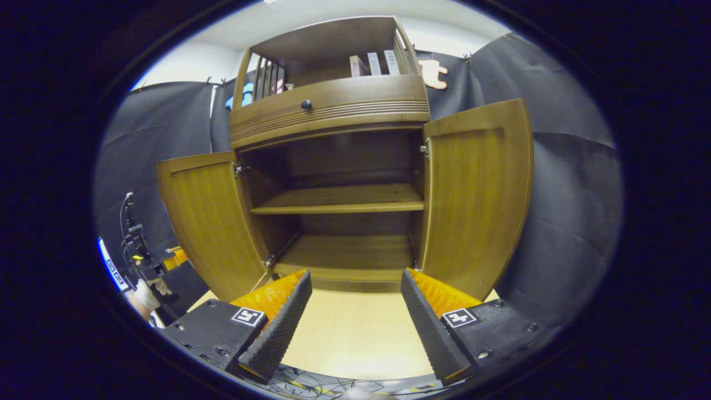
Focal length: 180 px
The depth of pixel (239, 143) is 40.4 centimeters.
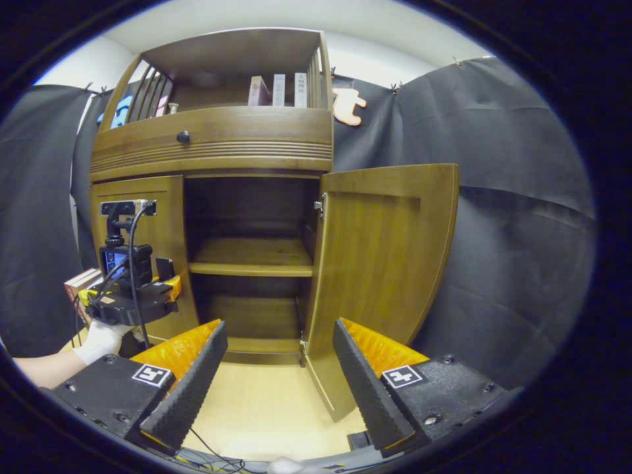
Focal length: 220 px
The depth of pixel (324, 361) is 38.6 centimeters.
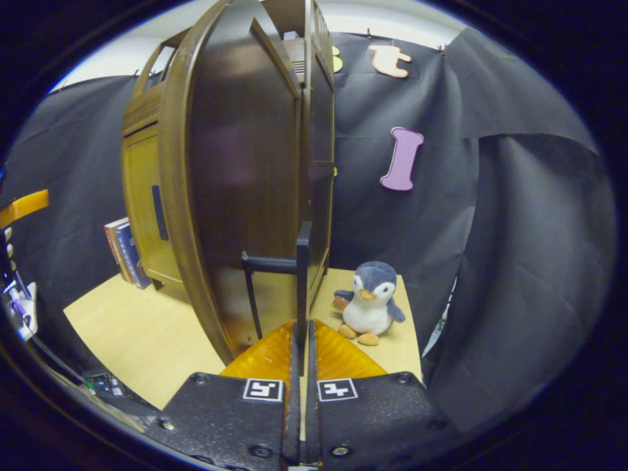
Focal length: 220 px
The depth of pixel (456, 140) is 65.4 centimeters.
